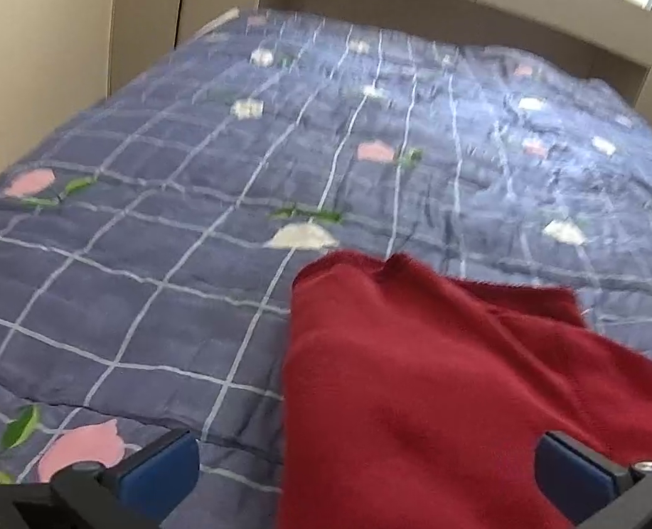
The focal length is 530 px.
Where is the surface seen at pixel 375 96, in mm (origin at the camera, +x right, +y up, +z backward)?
(70, 251, -755)

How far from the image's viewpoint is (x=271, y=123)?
0.592m

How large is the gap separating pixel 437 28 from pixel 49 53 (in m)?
1.331

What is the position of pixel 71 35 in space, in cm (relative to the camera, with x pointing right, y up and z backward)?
(-84.7, 76.7, -148.0)

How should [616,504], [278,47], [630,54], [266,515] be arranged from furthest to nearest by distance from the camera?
[630,54], [278,47], [266,515], [616,504]

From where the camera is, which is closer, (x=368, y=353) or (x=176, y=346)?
(x=368, y=353)

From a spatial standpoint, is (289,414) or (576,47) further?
(576,47)

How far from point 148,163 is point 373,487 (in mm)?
373

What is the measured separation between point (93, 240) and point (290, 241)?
0.491 feet

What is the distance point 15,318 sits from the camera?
28.2 cm

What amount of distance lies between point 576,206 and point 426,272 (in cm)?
35.2

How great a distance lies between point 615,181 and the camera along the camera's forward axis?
2.175 feet

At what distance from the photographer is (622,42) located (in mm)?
1521

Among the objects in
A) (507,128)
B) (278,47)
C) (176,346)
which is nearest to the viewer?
(176,346)

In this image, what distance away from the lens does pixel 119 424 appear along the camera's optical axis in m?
0.244

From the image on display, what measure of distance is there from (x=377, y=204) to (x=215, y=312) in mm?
208

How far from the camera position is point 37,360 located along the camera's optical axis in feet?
0.871

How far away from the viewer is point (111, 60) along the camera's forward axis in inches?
71.16

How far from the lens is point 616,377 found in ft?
0.940

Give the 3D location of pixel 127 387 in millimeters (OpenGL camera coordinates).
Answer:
(-108, -64, -266)

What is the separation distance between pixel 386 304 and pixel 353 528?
0.498ft

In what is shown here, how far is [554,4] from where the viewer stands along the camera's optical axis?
4.941ft

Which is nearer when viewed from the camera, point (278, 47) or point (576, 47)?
point (278, 47)
